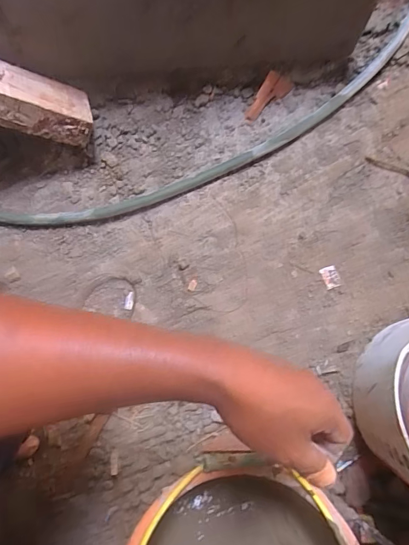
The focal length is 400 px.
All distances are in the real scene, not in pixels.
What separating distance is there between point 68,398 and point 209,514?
0.425 metres

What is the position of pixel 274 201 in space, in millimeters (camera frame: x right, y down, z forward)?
(130, -133, 739)

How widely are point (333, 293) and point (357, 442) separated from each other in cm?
25.1

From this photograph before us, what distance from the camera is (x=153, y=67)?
0.733m

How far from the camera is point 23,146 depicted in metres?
0.764

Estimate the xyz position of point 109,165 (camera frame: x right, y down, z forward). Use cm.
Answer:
(-18.2, -20.5, 75.0)

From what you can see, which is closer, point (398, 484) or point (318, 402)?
point (318, 402)

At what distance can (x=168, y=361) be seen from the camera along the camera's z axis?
243 mm

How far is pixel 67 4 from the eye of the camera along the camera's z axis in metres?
0.607

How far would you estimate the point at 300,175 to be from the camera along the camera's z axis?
748mm

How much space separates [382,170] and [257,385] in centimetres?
63.8

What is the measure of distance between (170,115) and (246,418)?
2.174 feet

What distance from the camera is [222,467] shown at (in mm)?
434

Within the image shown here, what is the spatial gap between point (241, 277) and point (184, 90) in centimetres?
39.4

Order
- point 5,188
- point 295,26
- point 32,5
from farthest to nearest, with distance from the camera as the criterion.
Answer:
point 5,188
point 295,26
point 32,5

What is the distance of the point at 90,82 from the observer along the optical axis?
743mm

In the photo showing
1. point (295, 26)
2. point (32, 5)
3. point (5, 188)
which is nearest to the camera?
point (32, 5)

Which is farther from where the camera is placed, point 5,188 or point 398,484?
point 5,188

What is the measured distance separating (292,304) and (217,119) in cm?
38.7

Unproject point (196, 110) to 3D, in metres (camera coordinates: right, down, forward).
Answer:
(-0.016, -0.318, 0.772)

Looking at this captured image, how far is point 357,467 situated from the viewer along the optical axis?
660 millimetres

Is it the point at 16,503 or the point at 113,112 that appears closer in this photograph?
the point at 16,503

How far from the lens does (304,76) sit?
77.4 cm
